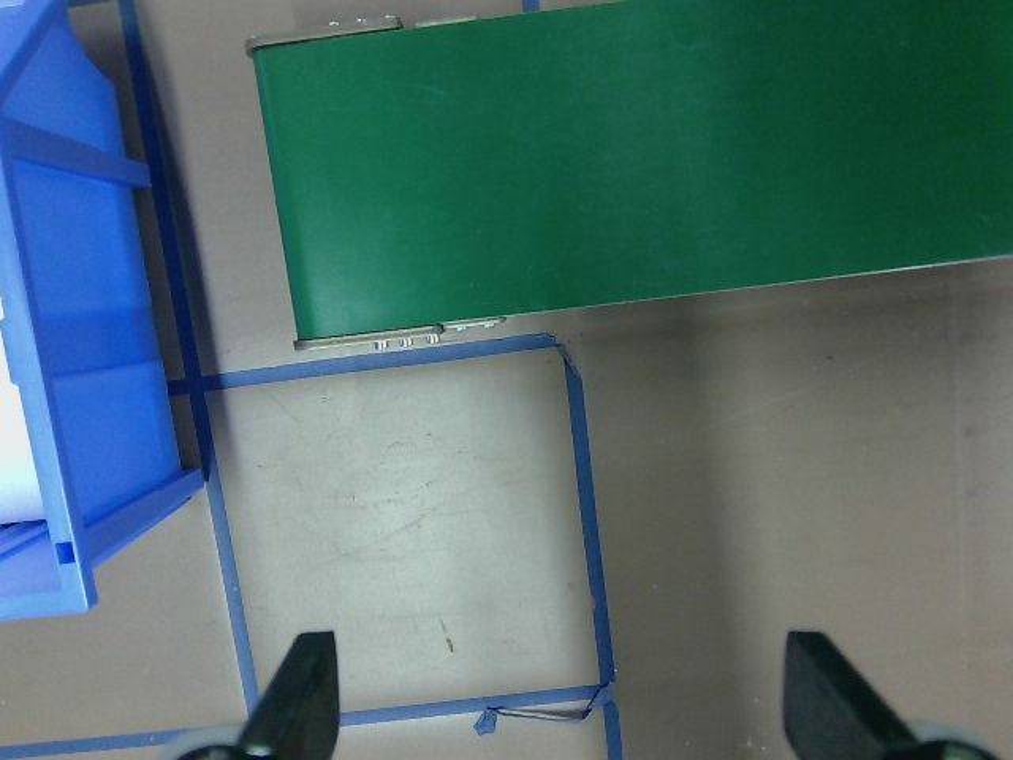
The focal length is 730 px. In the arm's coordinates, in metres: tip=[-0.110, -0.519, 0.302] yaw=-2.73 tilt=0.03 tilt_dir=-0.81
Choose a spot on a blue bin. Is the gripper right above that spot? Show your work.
Blue bin: pixel (92, 475)
Where the gripper would land: (538, 429)
Gap right in the picture ~ -0.227 m
Gap up in the picture ~ -0.003 m
Picture right, in the arm's axes = (cos(yaw), sin(yaw)) = (cos(-2.73), sin(-2.73)) = (-0.916, -0.400)
Picture up, in the arm's axes = (-sin(yaw), cos(yaw)) = (0.400, -0.916)
Move = gap right * picture right + gap up * picture up = -0.227 * (-0.916, -0.400) + (-0.003) * (0.400, -0.916) = (0.207, 0.094) m
Target = tip + move = (-0.110, -0.519) + (0.207, 0.094) = (0.097, -0.425) m
Distance to move = sqrt(0.207**2 + 0.094**2) = 0.227 m
Lined up (within 0.02 m)? 0.227 >= 0.02, so no
